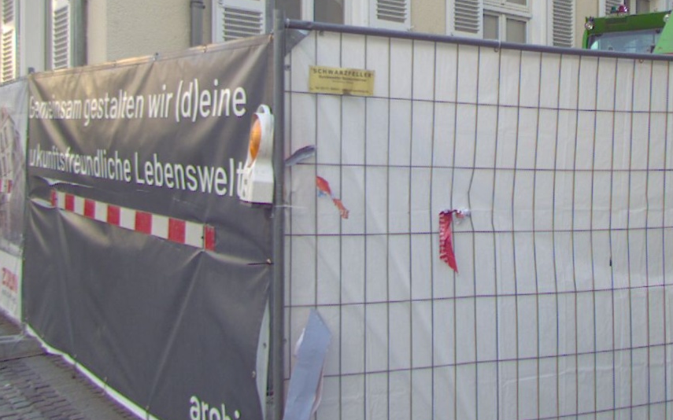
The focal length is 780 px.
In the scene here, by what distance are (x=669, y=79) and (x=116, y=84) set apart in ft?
9.36

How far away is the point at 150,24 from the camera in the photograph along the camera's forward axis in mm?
6521

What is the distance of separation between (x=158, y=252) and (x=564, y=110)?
2.06 m

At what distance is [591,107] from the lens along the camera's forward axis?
3386 millimetres

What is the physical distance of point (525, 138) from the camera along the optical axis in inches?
130

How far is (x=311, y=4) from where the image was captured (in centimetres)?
763

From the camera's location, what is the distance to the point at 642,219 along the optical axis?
355 cm

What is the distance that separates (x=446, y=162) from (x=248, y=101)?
846mm

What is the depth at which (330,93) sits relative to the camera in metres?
3.03

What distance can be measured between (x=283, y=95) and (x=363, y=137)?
1.24 ft

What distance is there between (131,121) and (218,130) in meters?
0.96

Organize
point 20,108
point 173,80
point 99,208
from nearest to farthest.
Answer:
point 173,80 < point 99,208 < point 20,108

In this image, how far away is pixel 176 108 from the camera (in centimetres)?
367

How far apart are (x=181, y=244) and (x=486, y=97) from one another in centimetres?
155

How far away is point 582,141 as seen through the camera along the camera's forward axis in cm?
340

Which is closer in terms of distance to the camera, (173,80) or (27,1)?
(173,80)

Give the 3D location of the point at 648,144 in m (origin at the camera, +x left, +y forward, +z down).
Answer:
(-1.45, 3.50, -0.29)

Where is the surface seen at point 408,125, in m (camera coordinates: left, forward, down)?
(-0.29, 3.16, -0.33)

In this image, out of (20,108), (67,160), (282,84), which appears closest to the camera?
(282,84)

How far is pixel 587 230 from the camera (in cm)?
348

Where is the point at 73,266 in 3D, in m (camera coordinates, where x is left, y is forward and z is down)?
(1.61, 5.01, 0.32)

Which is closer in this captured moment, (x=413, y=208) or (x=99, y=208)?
(x=413, y=208)

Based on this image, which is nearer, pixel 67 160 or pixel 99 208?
pixel 99 208
